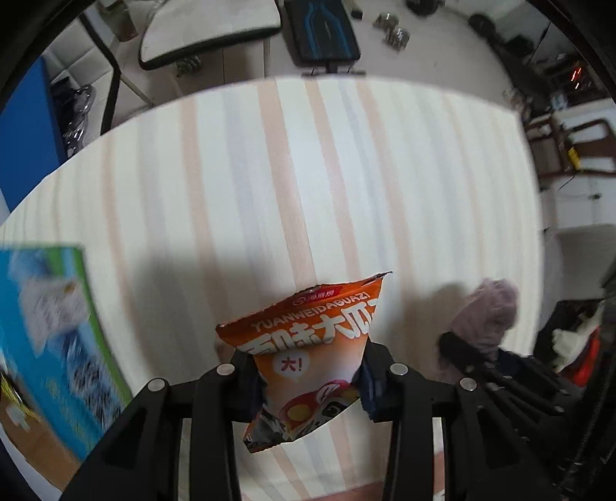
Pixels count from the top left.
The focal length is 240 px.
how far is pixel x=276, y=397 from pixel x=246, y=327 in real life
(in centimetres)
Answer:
3.0 cm
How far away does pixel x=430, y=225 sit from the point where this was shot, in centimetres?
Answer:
17.5 cm
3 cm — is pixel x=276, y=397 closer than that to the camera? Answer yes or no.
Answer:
No
